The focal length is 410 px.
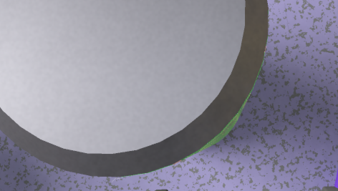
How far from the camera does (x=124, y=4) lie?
6.7 centimetres

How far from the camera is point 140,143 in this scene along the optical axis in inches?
2.54

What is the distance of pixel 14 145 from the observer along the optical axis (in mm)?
210

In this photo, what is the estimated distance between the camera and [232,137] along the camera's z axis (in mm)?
194

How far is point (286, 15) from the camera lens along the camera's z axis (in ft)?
0.644

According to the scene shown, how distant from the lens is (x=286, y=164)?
189 mm

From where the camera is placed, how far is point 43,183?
206mm

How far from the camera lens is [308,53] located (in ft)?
0.633

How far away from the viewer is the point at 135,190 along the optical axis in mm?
199
